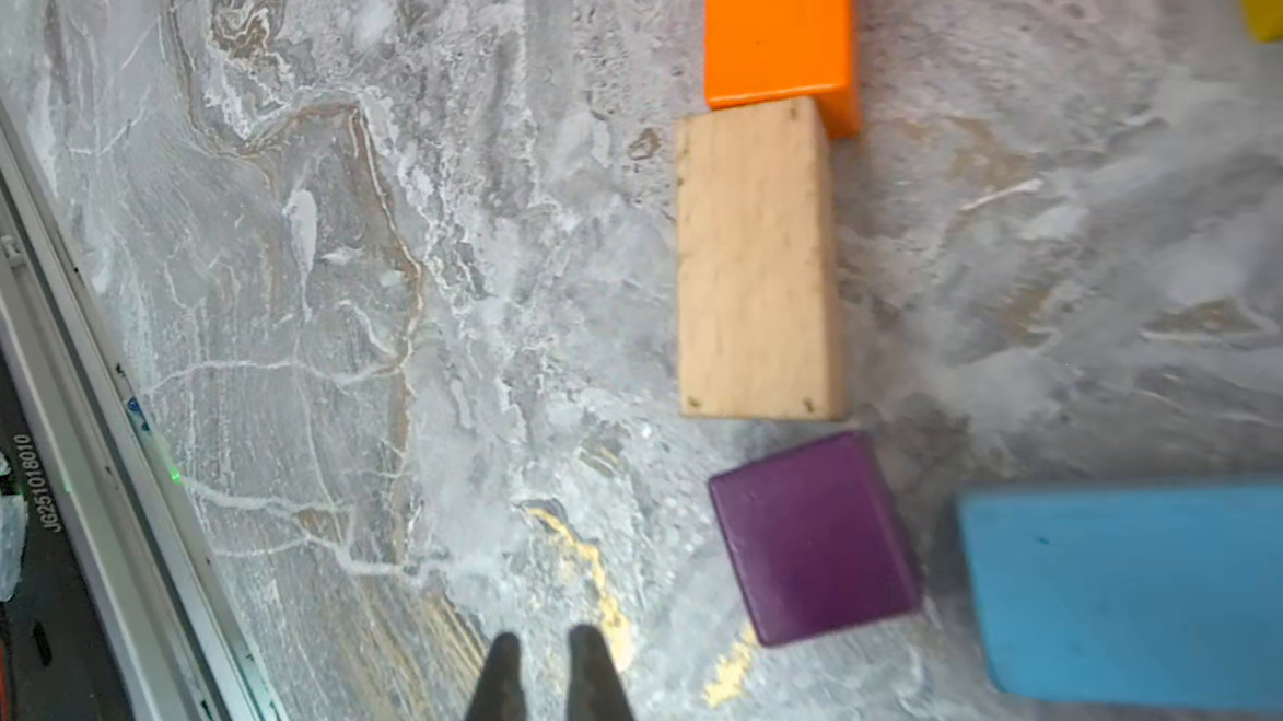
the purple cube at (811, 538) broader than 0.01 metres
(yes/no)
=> yes
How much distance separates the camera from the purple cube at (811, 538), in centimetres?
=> 12.9 centimetres
